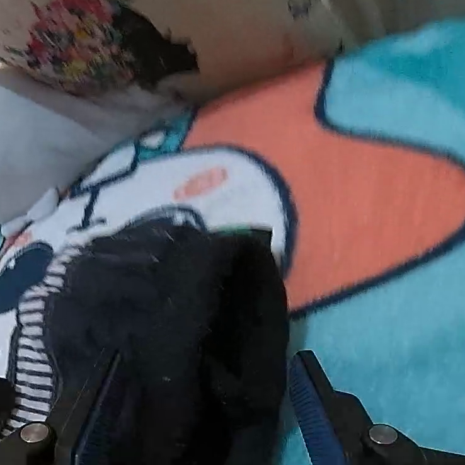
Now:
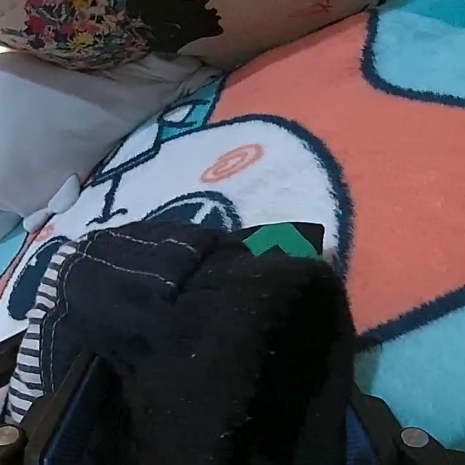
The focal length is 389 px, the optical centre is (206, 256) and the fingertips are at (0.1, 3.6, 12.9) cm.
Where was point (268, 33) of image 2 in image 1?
[237, 74]
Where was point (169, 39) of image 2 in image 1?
[152, 72]
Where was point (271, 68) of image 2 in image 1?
[237, 105]
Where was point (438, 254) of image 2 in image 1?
[362, 251]
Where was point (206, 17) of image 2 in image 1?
[186, 57]
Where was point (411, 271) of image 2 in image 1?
[340, 263]
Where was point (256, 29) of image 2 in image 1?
[228, 70]
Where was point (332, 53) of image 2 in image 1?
[291, 95]
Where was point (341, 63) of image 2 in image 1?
[298, 103]
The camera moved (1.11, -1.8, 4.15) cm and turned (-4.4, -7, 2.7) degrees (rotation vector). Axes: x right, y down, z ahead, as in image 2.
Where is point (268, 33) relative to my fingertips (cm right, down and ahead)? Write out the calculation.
Same point in image 1: (237, 74)
Lens distortion: too large to triangulate
Estimated depth ~ 26.8 cm
Right of the camera ~ 4.9 cm
Down from the camera ~ -17.7 cm
Offset = (right, down, depth) - fingertips = (4.9, -17.7, 26.8) - (0.1, 3.6, 12.9) = (4.8, -21.3, 13.9) cm
Would closing now pinch that exact spot? no
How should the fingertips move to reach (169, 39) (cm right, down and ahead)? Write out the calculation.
Same point in image 1: (152, 72)
Lens distortion: too large to triangulate
Estimated depth ~ 27.4 cm
Right of the camera ~ -2.9 cm
Down from the camera ~ -17.3 cm
Offset = (right, down, depth) - fingertips = (-2.9, -17.3, 27.4) - (0.1, 3.6, 12.9) = (-3.0, -20.9, 14.5) cm
Would closing now pinch that exact spot? no
